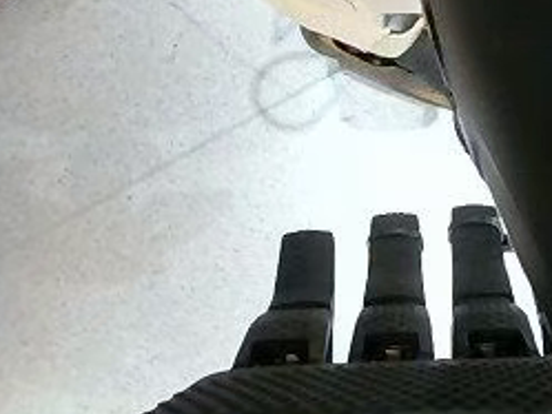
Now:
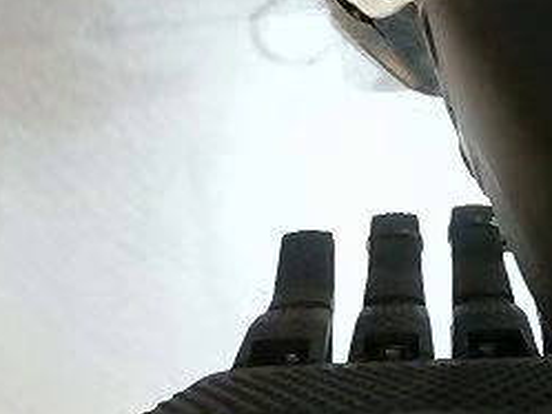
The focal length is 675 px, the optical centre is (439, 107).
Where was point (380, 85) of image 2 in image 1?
[425, 120]
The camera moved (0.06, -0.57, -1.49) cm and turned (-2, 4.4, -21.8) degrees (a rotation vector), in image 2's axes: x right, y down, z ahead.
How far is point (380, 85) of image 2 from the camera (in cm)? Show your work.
Match in image 1: (425, 120)
Lens distortion: small
With the camera's turn undone = (425, 120) rotated by (2, -4.4, 21.8) degrees = (375, 81)
Shift in x = 375 − 380 = -5 px, too small to triangulate
Depth by eye ≈ 79.4 cm
